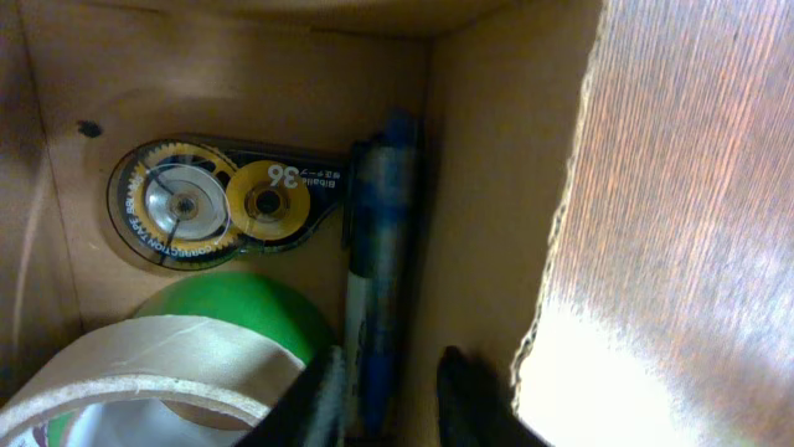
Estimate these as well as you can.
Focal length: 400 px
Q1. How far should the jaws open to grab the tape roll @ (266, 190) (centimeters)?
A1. ~2.8 cm

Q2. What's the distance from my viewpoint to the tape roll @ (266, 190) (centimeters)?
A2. ~14.4 cm

